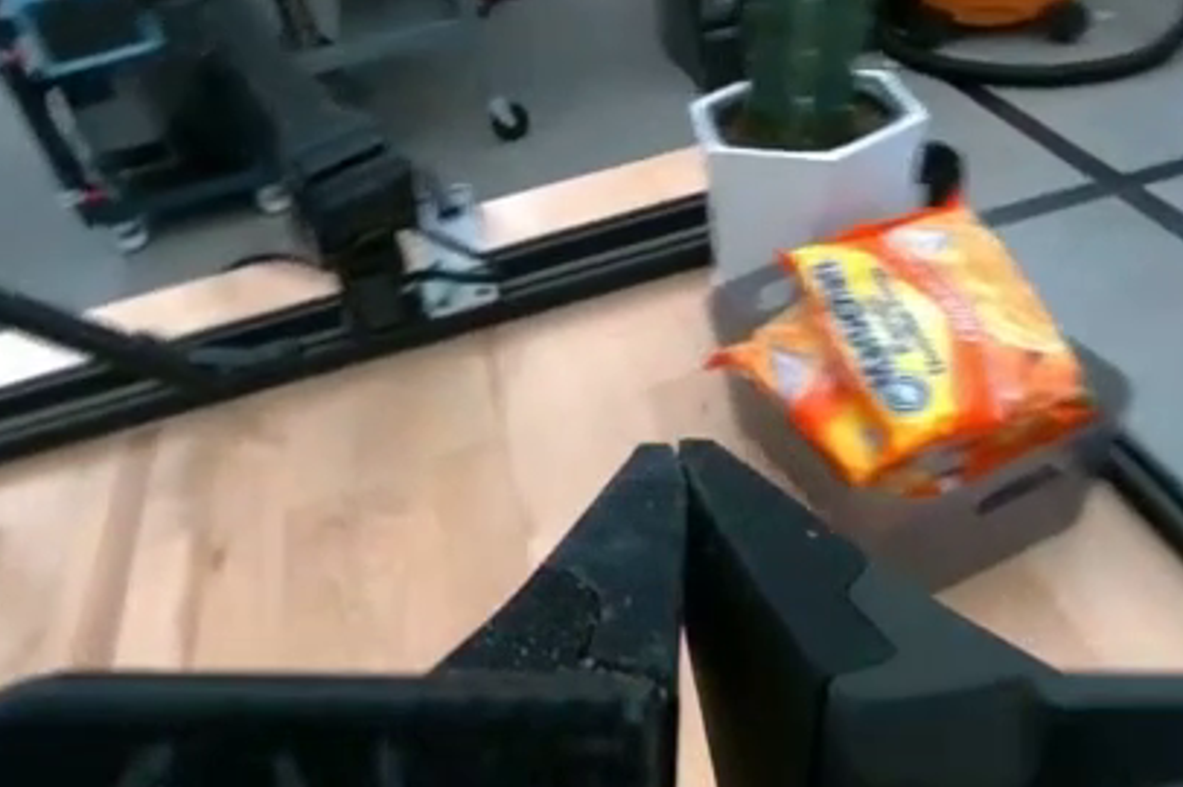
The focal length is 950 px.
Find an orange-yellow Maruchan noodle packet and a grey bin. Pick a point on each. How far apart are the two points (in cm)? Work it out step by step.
Orange-yellow Maruchan noodle packet: at (945, 345), depth ≈ 44.8 cm
Grey bin: at (939, 540), depth ≈ 44.3 cm
Offset in the image plane ≈ 9.2 cm
Depth offset = 44.8 - 44.3 = 0.5 cm
Straight-line distance = √(offset in the image plane² + depth offset²) = √(9.2² + 0.5²) = 9.2 cm
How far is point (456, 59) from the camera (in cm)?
340.8
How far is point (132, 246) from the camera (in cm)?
264.1
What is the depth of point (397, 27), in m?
2.99
